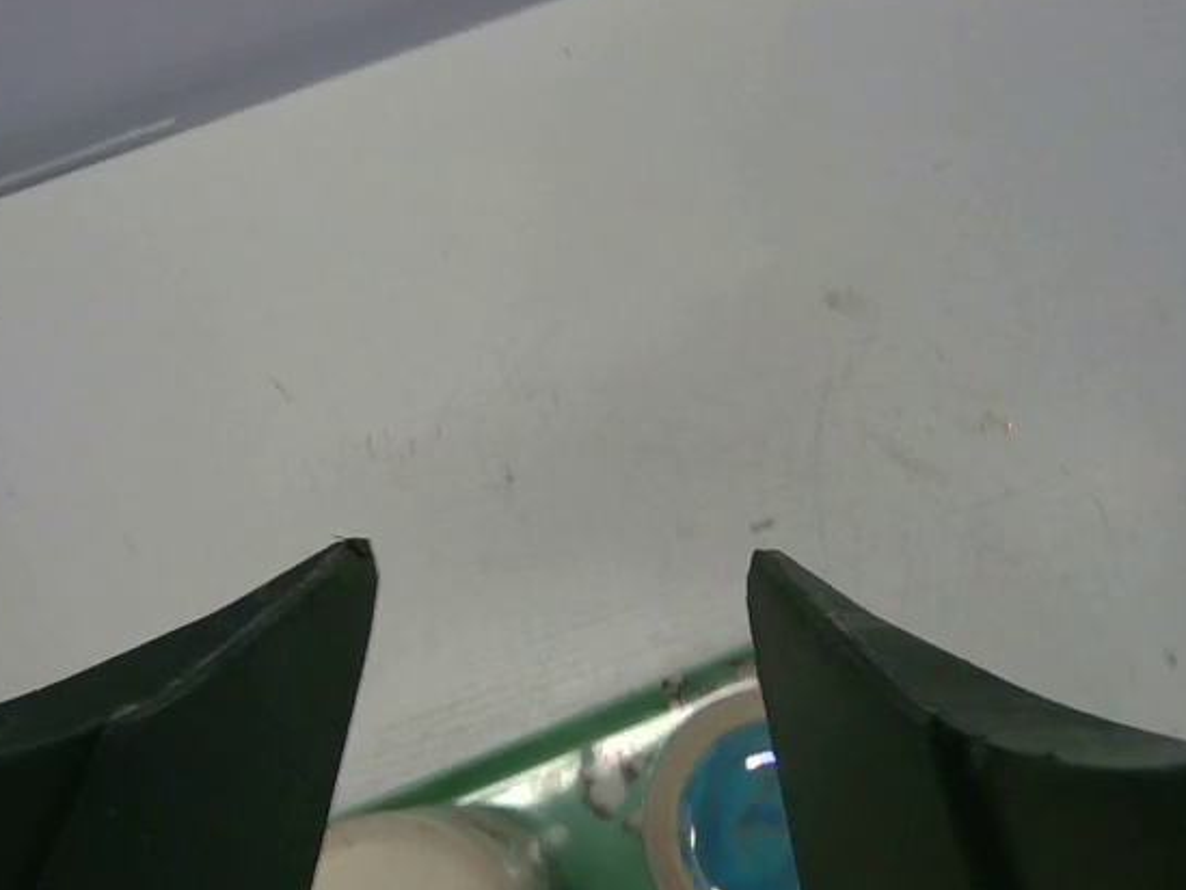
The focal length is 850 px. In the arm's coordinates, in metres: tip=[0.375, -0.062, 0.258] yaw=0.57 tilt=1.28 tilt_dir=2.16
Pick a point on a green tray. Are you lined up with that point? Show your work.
Green tray: pixel (573, 776)
Going straight down, the gripper lands at: (612, 715)
Gap right in the picture ≈ -0.017 m
Gap up in the picture ≈ -0.025 m
Picture right, in the arm's axes = (cos(yaw), sin(yaw)) = (cos(0.57), sin(0.57)) = (0.842, 0.540)
Picture up, in the arm's axes = (-sin(yaw), cos(yaw)) = (-0.540, 0.842)
Move = gap right · picture right + gap up · picture up = -0.017 · (0.842, 0.540) + (-0.025) · (-0.540, 0.842) = (-0.001, -0.030) m
Target = tip + move = (0.375, -0.062) + (-0.001, -0.030) = (0.374, -0.092) m
Length of the move = √((-0.001)² + (-0.030)²) = 0.030 m
Lined up (within 0.02 m)? 0.030 ≥ 0.02, so no
